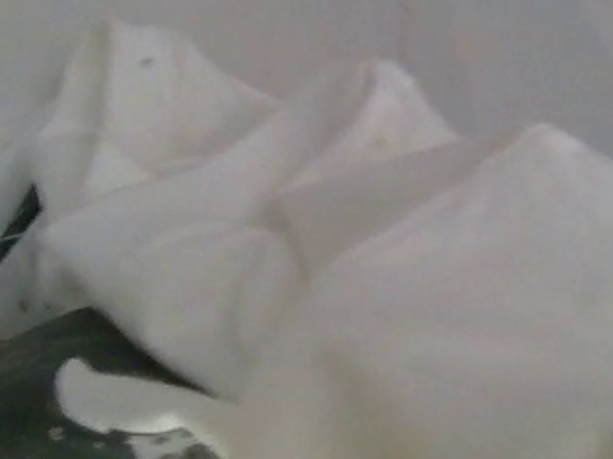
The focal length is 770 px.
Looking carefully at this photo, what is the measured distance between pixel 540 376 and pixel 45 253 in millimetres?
179

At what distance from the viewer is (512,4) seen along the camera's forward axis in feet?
1.40

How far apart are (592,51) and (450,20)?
0.385 ft

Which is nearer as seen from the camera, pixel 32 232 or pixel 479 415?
pixel 479 415

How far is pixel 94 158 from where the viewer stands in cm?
25.9

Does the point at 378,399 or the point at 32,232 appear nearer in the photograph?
the point at 378,399

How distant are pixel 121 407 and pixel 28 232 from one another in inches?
4.33

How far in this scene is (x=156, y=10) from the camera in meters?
0.31

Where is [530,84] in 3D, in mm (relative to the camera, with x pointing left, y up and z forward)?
(-125, 81, 417)

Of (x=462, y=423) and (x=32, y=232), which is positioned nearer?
(x=462, y=423)

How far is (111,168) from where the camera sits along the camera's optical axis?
0.26 metres

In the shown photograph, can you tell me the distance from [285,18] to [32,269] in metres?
0.16

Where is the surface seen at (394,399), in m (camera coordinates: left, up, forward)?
(-0.010, -0.018, 0.082)

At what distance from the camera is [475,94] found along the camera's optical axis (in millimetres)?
391

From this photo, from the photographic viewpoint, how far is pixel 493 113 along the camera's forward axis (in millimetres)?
394

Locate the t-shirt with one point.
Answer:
(530,335)

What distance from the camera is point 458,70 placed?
38.9 centimetres

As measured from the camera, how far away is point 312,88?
1.063ft
